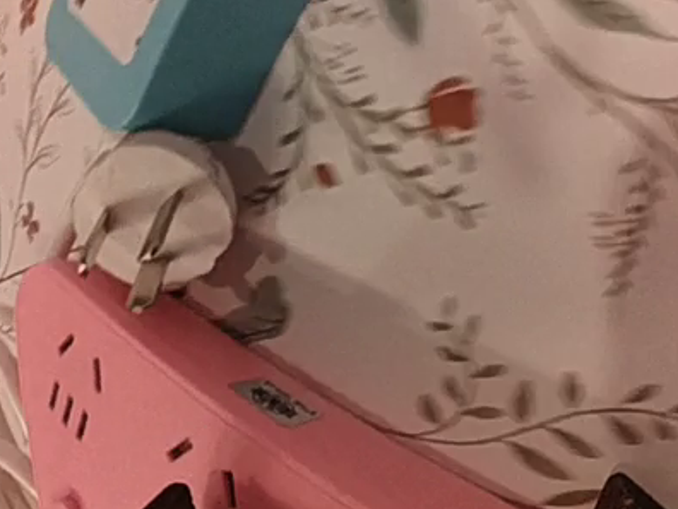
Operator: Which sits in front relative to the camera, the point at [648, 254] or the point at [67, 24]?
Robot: The point at [648, 254]
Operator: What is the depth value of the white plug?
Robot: 116 millimetres
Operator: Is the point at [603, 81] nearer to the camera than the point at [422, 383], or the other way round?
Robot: The point at [603, 81]
